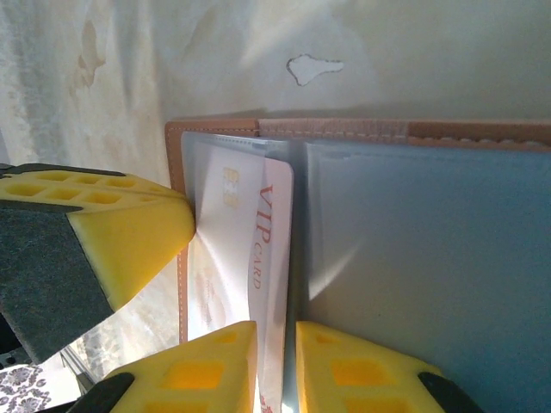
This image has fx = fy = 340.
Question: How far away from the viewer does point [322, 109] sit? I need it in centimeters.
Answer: 8.0

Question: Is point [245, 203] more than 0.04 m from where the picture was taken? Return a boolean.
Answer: True

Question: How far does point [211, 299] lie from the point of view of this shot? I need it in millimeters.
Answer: 131

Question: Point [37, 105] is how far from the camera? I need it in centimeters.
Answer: 31.4

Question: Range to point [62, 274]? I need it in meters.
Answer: 0.100

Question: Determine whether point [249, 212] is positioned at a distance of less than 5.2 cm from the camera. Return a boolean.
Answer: False

